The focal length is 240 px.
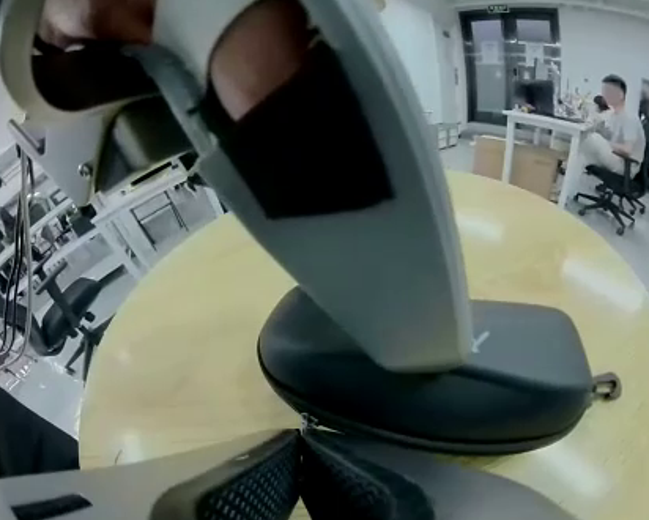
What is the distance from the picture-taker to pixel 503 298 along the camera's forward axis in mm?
165

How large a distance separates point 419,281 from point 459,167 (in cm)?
360.4

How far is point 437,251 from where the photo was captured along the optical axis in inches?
4.12

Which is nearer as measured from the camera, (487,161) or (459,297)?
(459,297)

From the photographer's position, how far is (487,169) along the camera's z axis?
6.651ft

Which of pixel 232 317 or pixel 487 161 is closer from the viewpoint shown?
pixel 232 317

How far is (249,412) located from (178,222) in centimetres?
361.8

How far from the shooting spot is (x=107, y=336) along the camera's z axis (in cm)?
22.6

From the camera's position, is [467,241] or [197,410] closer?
[197,410]

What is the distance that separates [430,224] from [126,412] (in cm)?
26.3

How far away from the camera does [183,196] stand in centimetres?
331.3

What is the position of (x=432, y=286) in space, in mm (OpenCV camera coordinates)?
(50, 11, 104)

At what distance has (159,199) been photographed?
2.862 m

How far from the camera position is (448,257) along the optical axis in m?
0.104

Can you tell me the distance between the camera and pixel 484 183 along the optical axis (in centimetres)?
33.4

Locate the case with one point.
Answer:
(512, 369)

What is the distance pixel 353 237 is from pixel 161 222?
3774mm

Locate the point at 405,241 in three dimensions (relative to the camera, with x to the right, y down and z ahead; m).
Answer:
(0.036, -0.009, 0.105)
